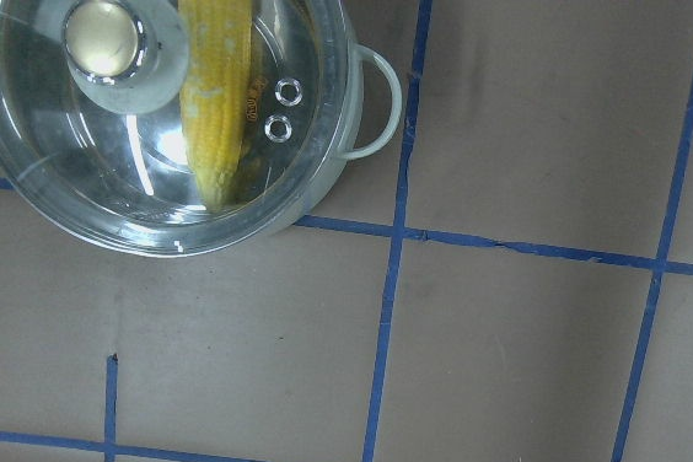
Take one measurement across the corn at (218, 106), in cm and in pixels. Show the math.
True size ≈ 4.2 cm
Edges: (181, 106), (245, 106)
Size in the image = 245 − 181 = 64 px
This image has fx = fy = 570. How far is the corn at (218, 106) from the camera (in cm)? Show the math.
Depth = focal length × true size / size in the image = 570 × 4.2 / 64 = 37.4 cm
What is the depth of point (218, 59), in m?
0.382
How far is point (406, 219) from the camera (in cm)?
49.9
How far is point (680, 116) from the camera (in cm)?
48.3
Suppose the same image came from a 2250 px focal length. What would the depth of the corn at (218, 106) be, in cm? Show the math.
Depth = focal length × true size / size in the image = 2250 × 4.2 / 64 = 147.7 cm
